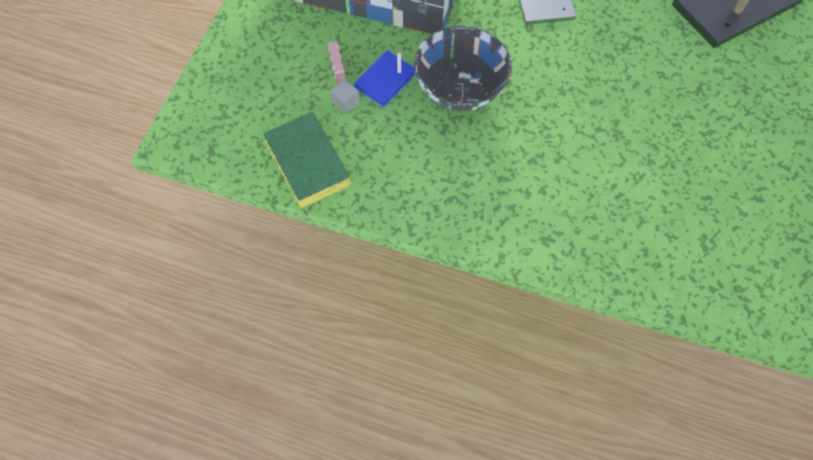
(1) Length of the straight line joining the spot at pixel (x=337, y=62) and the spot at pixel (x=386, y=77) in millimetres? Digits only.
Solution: 68
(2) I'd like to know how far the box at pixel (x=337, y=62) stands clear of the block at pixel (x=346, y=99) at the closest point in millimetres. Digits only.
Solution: 13
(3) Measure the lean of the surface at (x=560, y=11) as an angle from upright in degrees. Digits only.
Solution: 88
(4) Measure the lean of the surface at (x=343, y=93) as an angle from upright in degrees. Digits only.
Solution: 89
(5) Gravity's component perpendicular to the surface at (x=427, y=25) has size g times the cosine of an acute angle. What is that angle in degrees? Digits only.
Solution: 90
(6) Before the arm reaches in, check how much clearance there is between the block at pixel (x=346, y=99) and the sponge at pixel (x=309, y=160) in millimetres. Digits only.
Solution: 37
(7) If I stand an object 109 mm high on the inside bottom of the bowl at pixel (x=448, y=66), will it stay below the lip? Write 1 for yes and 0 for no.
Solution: 0
